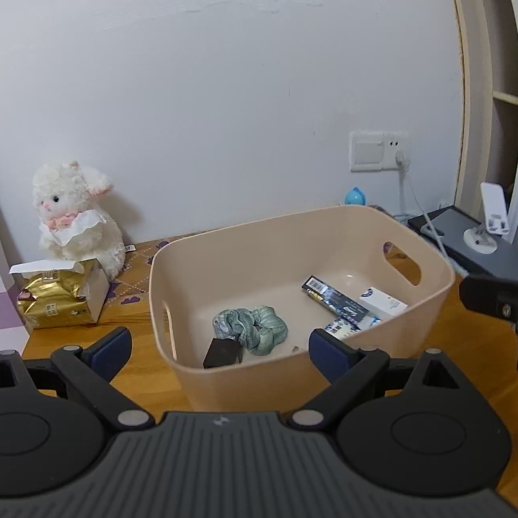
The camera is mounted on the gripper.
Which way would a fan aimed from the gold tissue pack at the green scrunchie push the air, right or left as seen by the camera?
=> right
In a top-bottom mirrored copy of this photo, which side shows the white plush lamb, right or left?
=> left
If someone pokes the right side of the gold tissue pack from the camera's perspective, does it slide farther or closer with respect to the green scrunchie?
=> farther
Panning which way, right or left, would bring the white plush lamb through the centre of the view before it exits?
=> left
